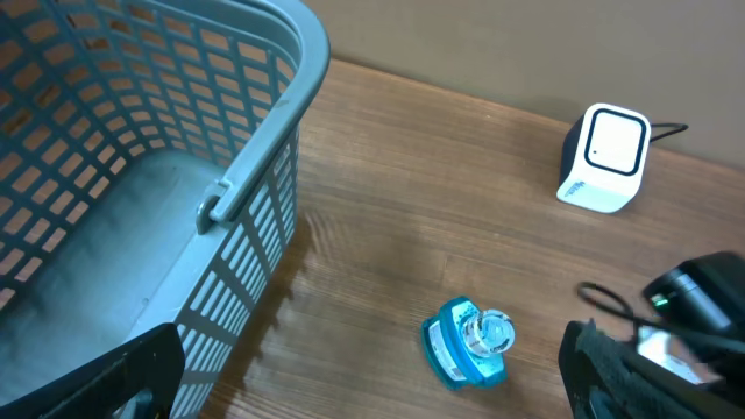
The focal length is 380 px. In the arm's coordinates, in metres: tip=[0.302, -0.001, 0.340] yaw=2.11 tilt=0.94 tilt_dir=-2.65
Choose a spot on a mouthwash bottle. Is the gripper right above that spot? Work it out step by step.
Mouthwash bottle: at (467, 333)
Going straight down, the gripper lands at: (347, 393)
Offset right in the image ≈ 0.092 m
Offset up in the image ≈ 0.039 m
Image right, in the arm's axes = (cos(yaw), sin(yaw)) = (cos(2.11), sin(2.11)) = (-0.513, 0.858)
Image up, in the arm's axes = (-sin(yaw), cos(yaw)) = (-0.858, -0.513)
Move = offset right * image right + offset up * image up = 0.092 * (-0.513, 0.858) + 0.039 * (-0.858, -0.513) = (-0.081, 0.059) m
New position = tip + move = (0.302, -0.001) + (-0.081, 0.059) = (0.221, 0.058) m
Distance to move = sqrt((-0.081)^2 + 0.059^2) = 0.100 m
Lined up (within 0.02 m)? 0.100 >= 0.02, so no
